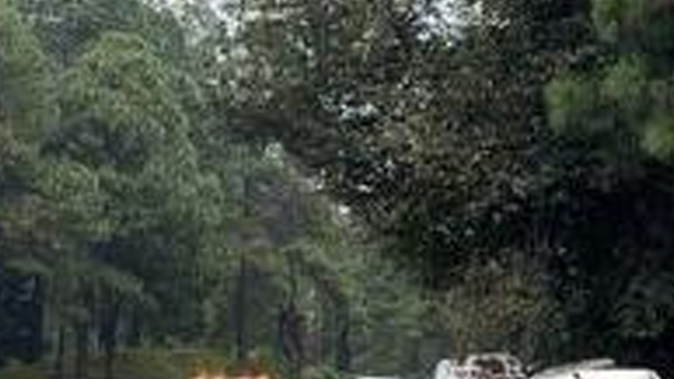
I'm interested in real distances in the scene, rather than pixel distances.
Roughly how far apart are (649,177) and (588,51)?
1728 millimetres

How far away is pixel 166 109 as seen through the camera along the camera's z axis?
222 ft

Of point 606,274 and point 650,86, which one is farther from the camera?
point 606,274

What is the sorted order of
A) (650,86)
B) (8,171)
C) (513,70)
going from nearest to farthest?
(650,86) < (513,70) < (8,171)

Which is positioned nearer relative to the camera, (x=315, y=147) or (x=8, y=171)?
(x=315, y=147)

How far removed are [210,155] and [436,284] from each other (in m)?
52.0

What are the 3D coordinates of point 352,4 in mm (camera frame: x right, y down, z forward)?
(198, -2368, 24253)

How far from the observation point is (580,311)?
77.2ft

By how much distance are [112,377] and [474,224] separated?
5350 cm

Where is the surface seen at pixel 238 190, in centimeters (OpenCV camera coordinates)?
(-418, 5, 7979)

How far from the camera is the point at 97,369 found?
75.7 metres

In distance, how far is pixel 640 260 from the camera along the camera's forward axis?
2270 centimetres

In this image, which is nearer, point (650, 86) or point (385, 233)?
point (650, 86)

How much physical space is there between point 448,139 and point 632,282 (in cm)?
276

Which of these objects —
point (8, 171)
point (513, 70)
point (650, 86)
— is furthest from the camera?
point (8, 171)

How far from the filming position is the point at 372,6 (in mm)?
24269

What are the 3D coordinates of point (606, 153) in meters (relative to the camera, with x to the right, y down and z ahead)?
(2.97, -0.40, 20.83)

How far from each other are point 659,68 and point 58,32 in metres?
61.7

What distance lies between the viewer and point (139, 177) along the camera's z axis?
67099 mm

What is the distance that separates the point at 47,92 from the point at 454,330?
2396cm

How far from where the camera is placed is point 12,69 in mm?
62968

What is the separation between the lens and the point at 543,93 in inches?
831

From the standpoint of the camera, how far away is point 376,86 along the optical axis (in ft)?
80.4
